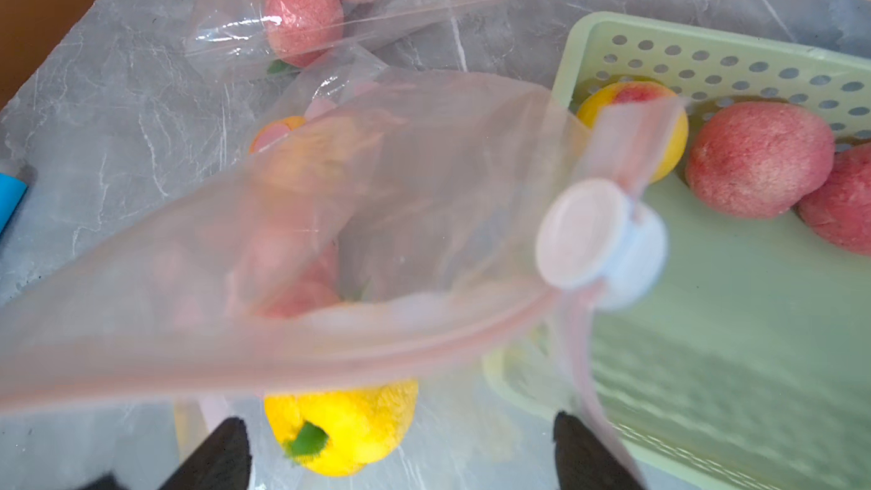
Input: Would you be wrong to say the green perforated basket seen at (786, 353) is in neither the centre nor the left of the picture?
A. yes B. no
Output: B.
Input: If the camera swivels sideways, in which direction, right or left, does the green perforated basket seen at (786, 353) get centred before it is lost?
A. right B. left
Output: A.
